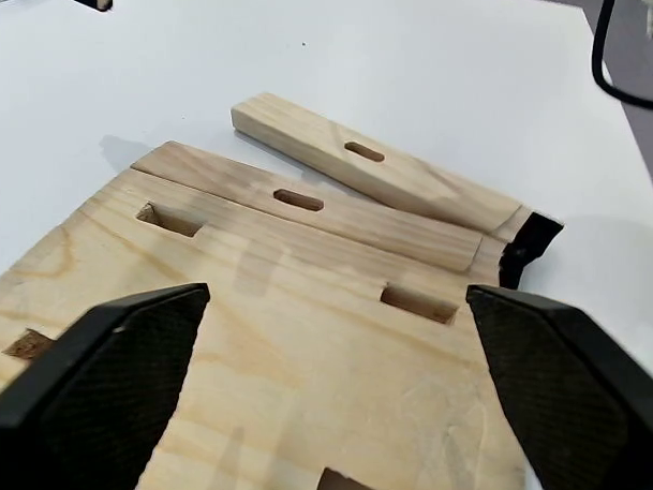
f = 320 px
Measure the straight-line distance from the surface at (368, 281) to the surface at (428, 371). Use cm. about 5 cm
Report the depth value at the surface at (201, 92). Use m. about 0.31 m
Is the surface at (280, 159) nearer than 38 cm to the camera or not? yes
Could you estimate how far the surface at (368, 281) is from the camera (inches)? about 6 in
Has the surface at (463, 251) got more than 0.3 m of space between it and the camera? no
